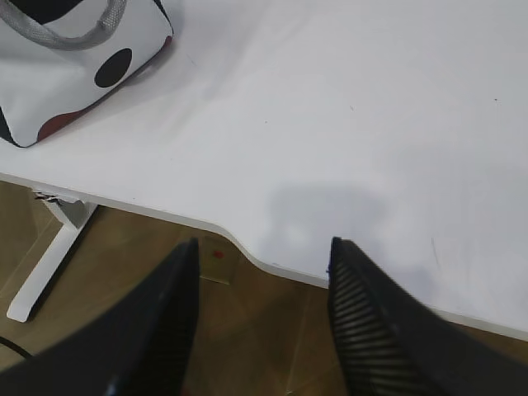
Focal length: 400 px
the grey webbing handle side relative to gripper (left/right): Left.
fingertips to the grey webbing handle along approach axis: 242 mm.
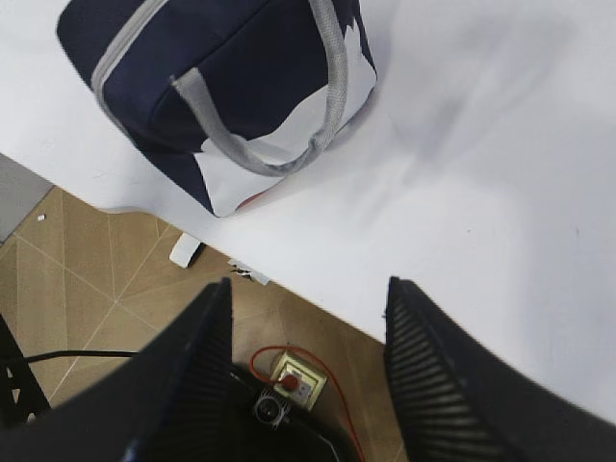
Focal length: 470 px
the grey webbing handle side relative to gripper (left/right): Left.
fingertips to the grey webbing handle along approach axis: 236 mm.
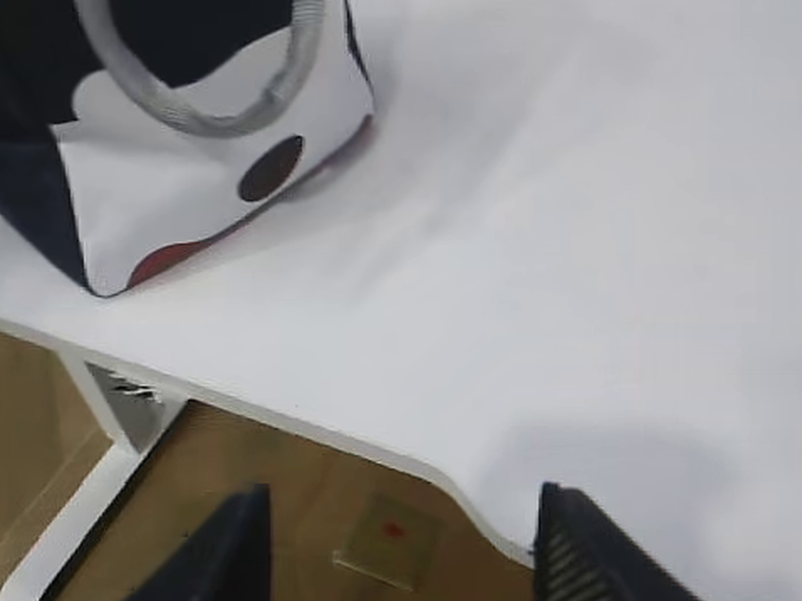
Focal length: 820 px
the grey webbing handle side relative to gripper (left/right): Left.
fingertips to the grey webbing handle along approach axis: 302 mm.
